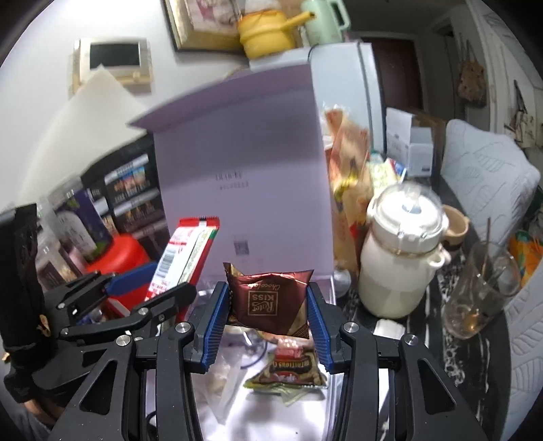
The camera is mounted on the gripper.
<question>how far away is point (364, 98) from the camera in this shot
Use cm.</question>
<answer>61.7 cm</answer>
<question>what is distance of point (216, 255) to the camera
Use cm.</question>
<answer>27.2 cm</answer>
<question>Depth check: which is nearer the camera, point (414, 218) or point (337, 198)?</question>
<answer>point (414, 218)</answer>
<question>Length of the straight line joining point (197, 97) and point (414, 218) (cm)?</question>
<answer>25.2 cm</answer>
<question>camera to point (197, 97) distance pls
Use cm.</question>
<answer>18.6 cm</answer>
